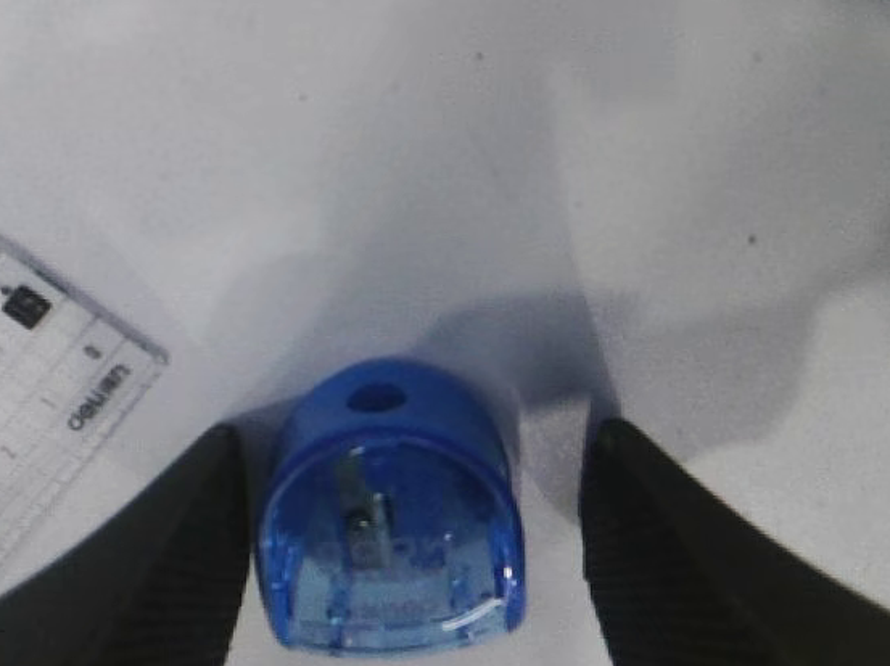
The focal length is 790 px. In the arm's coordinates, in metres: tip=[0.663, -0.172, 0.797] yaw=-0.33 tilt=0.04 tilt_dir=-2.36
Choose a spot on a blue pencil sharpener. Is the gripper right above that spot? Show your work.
Blue pencil sharpener: pixel (390, 547)
Spot straight below the gripper: (412, 445)
Error right in the image ≈ -0.003 m
Error up in the image ≈ -0.002 m
Image right, in the arm's axes = (cos(yaw), sin(yaw)) = (cos(-0.33), sin(-0.33)) = (0.946, -0.324)
Image up, in the arm's axes = (-sin(yaw), cos(yaw)) = (0.324, 0.946)
Move = error right × image right + error up × image up = -0.003 × (0.946, -0.324) + (-0.002) × (0.324, 0.946) = (-0.003, -0.001) m
Goal = tip + move = (0.663, -0.172) + (-0.003, -0.001) = (0.660, -0.173) m
Distance to move = √((-0.003)² + (-0.001)²) = 0.003 m
Lined up (within 0.02 m)? 0.003 < 0.02, so yes
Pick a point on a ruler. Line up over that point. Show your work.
Ruler: pixel (21, 374)
Spot straight below the gripper: (412, 445)
Error right in the image ≈ -0.056 m
Error up in the image ≈ 0.013 m
Image right, in the arm's axes = (cos(yaw), sin(yaw)) = (cos(-0.33), sin(-0.33)) = (0.946, -0.324)
Image up, in the arm's axes = (-sin(yaw), cos(yaw)) = (0.324, 0.946)
Move = error right × image right + error up × image up = -0.056 × (0.946, -0.324) + 0.013 × (0.324, 0.946) = (-0.049, 0.030) m
Goal = tip + move = (0.663, -0.172) + (-0.049, 0.030) = (0.614, -0.142) m
Distance to move = √((-0.049)² + 0.030²) = 0.057 m
Lined up to begin with (within 0.02 m)? 0.057 ≥ 0.02, so no
